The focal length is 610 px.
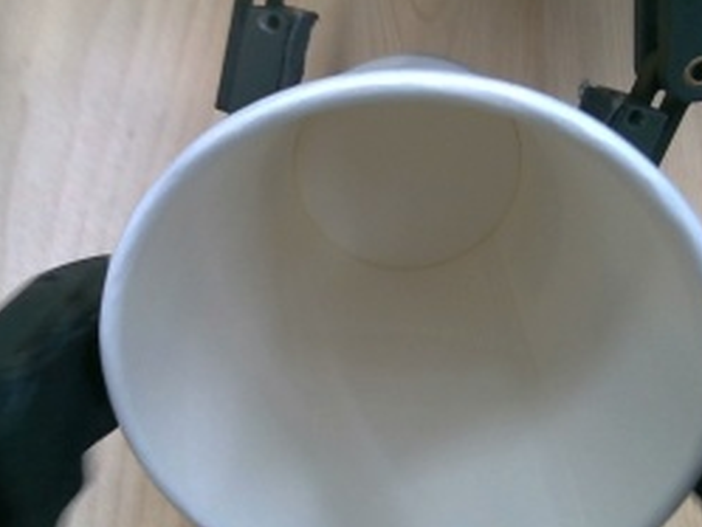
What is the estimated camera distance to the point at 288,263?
0.125 meters

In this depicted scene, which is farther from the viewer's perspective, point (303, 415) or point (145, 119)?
point (145, 119)

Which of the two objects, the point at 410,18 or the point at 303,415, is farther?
the point at 410,18

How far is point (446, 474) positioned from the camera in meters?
0.094

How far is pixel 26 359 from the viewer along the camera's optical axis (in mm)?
63

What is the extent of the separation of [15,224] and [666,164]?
222 millimetres

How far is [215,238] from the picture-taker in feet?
0.295

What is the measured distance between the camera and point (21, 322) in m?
0.072

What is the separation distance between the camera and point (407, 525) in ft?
0.289

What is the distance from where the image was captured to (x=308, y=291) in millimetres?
126

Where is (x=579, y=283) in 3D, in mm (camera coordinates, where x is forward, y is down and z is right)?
(99, 3, 35)

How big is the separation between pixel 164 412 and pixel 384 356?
0.049 meters

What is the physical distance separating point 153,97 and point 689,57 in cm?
14.8

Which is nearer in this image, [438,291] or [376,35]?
[438,291]

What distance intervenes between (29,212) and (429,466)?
0.139 m

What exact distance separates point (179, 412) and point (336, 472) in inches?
1.06

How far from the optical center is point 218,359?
0.092 metres

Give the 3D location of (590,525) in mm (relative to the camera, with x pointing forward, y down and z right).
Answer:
(81, 34, 31)

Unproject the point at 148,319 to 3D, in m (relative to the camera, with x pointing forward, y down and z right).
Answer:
(0.075, 0.007, -0.026)

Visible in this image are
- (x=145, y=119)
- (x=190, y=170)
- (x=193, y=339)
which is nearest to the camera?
(x=190, y=170)

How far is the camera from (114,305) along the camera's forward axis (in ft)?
0.222

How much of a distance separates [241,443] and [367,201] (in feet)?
0.239

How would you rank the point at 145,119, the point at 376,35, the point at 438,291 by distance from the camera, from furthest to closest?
the point at 376,35 > the point at 145,119 > the point at 438,291
